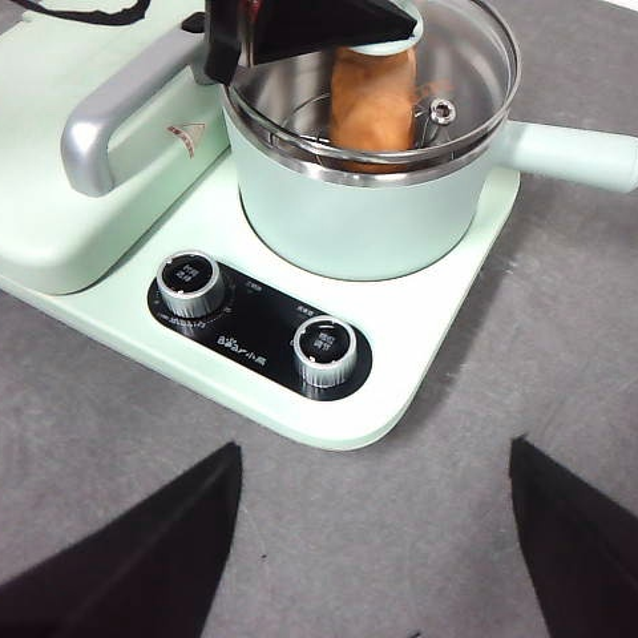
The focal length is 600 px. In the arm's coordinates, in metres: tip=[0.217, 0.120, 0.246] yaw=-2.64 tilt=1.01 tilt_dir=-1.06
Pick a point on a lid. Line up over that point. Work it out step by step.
Lid: pixel (468, 59)
Where the gripper would land: below the picture
Gap right in the picture ≈ 0.050 m
Gap up in the picture ≈ 0.272 m
Picture right, in the arm's axes = (cos(yaw), sin(yaw)) = (cos(-2.64), sin(-2.64)) = (-0.877, -0.481)
Picture up, in the arm's axes = (-sin(yaw), cos(yaw)) = (0.481, -0.877)
Move = gap right · picture right + gap up · picture up = 0.050 · (-0.877, -0.481) + 0.272 · (0.481, -0.877) = (0.087, -0.263) m
New position = tip + move = (0.217, 0.120) + (0.087, -0.263) = (0.304, -0.143) m
Length of the move = √(0.087² + (-0.263)²) = 0.277 m
Lined up to begin with (within 0.02 m)? 0.277 ≥ 0.02, so no
